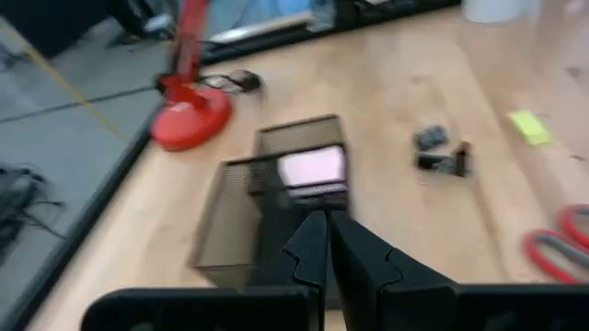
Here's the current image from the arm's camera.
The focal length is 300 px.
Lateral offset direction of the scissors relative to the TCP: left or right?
Right, as far as I can tell.

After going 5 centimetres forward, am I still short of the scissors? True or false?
True

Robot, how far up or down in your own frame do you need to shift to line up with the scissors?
Move 7.4 centimetres down.

